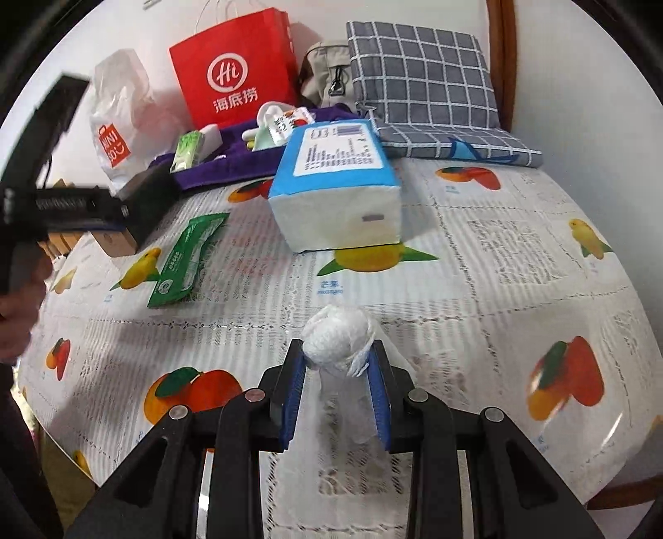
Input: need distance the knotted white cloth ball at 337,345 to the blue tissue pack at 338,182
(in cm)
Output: I get 10.4 cm.
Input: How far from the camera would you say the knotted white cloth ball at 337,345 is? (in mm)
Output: 112 mm, roughly.
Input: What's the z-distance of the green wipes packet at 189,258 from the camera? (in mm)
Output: Somewhere near 206 mm.
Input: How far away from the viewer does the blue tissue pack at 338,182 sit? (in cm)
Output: I'd estimate 15.8 cm.
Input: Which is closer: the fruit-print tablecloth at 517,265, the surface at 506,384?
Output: The surface at 506,384, by the look of it.
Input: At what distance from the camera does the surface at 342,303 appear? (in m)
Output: That's 0.163 m.
